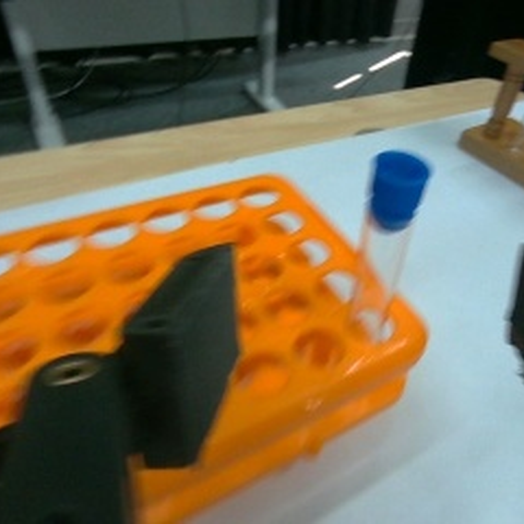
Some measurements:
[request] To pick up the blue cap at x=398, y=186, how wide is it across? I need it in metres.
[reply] about 0.014 m
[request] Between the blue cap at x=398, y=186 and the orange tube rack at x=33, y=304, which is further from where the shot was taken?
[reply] the orange tube rack
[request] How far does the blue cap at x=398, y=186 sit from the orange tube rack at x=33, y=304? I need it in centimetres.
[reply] about 13.1 cm
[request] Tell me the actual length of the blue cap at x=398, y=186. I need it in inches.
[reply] about 0.8 in
